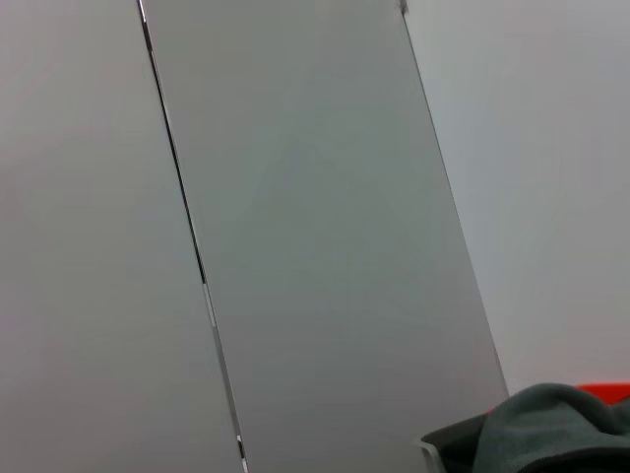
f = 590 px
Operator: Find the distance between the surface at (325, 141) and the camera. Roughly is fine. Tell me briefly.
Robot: Close to 873 mm.
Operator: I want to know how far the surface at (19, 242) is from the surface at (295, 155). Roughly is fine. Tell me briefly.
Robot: Around 380 mm.
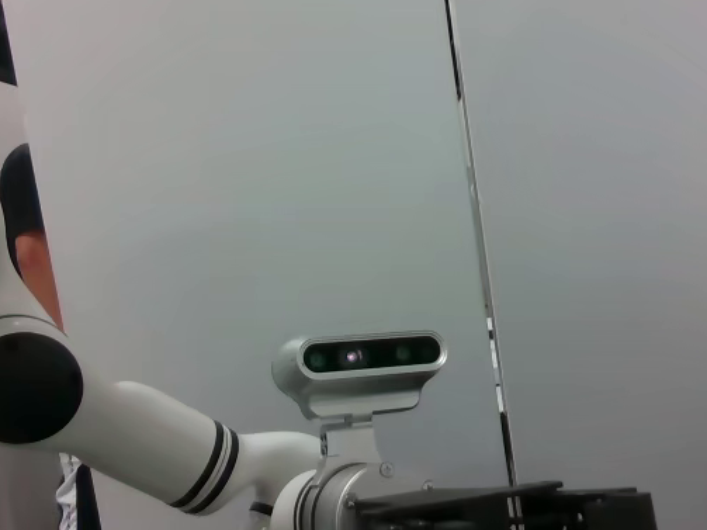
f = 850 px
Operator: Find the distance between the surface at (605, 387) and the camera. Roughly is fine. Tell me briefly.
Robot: Close to 743 mm.
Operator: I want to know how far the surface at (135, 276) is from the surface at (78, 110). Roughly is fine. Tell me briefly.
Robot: Around 157 mm.
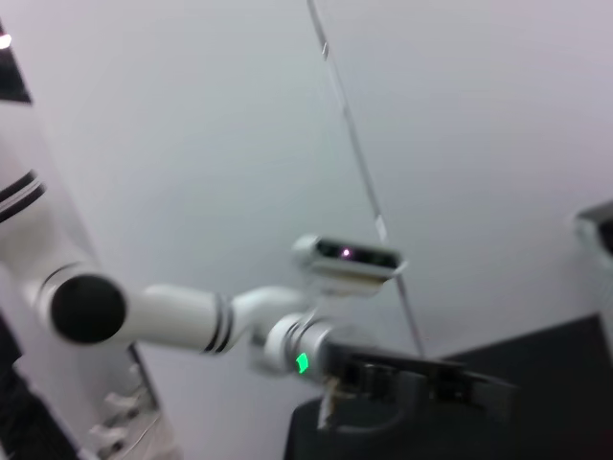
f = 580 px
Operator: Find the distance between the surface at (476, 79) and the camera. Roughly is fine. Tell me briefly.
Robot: Close to 755 mm.
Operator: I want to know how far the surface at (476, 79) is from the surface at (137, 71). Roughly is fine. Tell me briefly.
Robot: Around 441 mm.
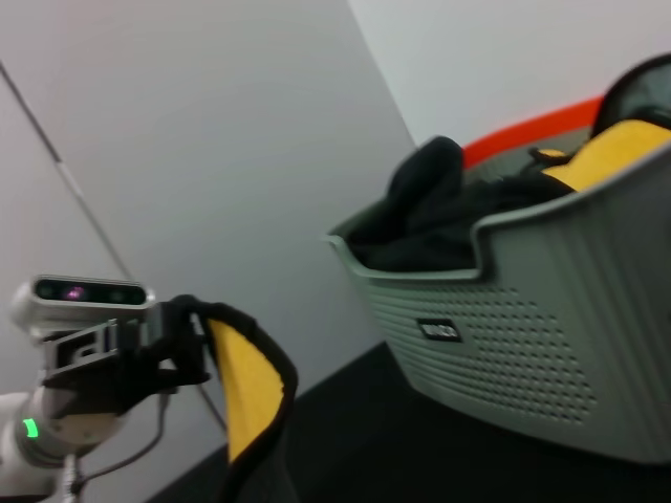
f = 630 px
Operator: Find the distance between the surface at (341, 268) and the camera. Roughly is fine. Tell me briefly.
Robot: Close to 791 mm.
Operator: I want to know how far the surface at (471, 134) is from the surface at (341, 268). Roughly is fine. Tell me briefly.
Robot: Around 225 mm.
